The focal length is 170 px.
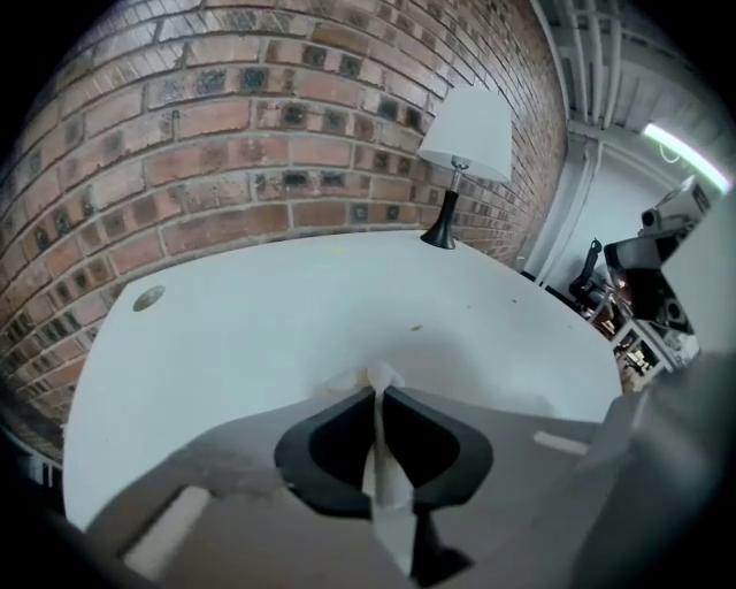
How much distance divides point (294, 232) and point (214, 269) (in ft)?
0.55

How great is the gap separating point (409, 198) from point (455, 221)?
0.28 metres

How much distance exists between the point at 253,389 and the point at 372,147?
437mm

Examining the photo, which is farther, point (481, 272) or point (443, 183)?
point (443, 183)

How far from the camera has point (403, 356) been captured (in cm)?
14.6

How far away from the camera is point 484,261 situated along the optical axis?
1.257ft

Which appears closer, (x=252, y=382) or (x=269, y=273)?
(x=252, y=382)

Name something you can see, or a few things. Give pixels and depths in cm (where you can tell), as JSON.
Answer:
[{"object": "brick wall", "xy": [229, 139]}, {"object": "tissue", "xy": [386, 476]}, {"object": "table", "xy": [286, 310], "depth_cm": 17.0}]

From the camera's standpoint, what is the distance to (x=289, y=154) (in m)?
0.23

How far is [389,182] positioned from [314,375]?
42.7 centimetres

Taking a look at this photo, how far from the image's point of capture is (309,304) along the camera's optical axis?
183 millimetres

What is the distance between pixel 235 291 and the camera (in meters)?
0.18

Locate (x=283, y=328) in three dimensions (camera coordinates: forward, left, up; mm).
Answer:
(151, 84, -26)

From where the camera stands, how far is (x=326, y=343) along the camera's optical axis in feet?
0.48

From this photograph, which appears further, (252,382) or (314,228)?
(314,228)

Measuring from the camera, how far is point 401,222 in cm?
46.2

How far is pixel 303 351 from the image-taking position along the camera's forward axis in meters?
0.14

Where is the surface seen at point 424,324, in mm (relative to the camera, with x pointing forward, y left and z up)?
(181, -55, -27)
